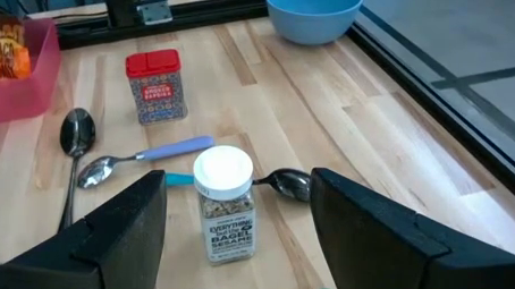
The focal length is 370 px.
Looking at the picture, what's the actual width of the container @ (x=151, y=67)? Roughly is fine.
2 inches.
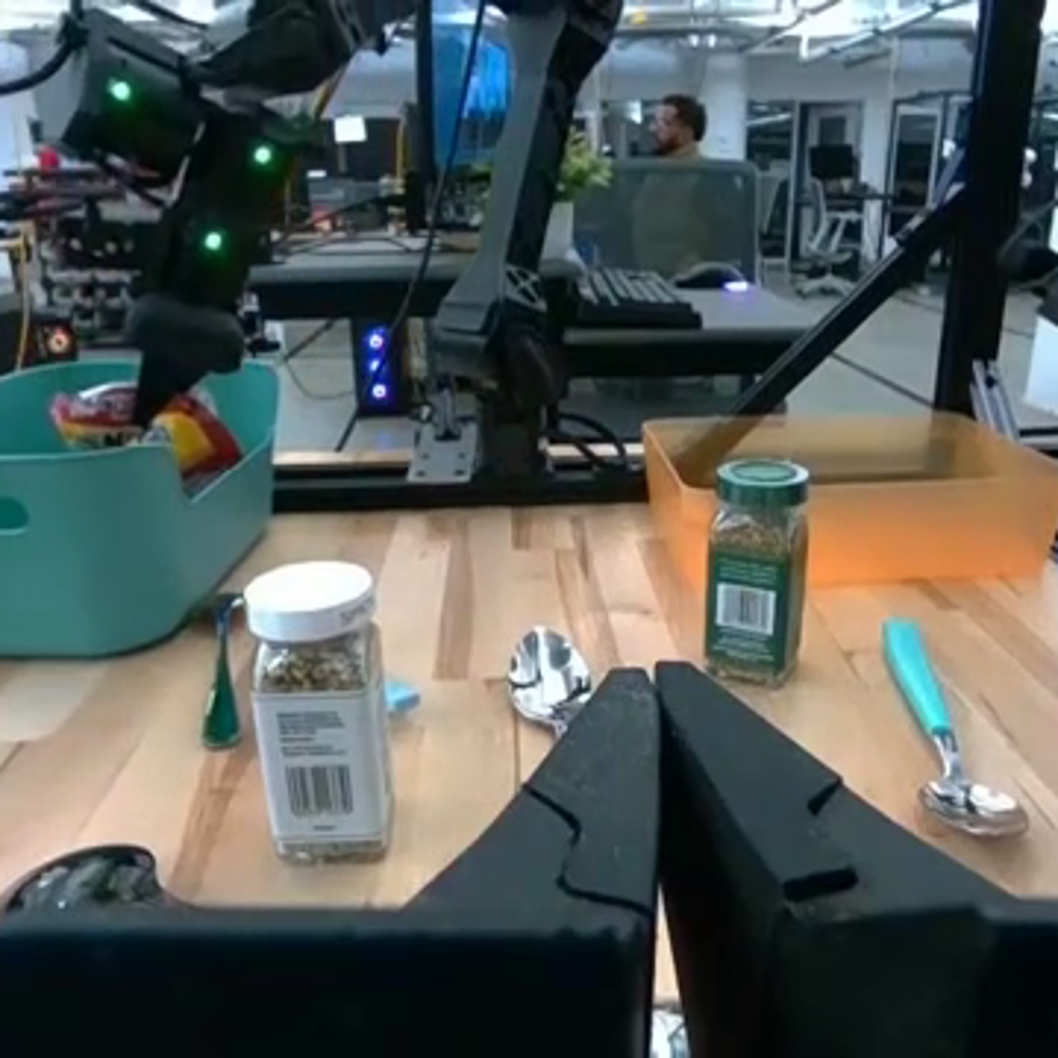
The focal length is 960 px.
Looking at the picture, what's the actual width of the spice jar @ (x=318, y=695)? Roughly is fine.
2 inches.
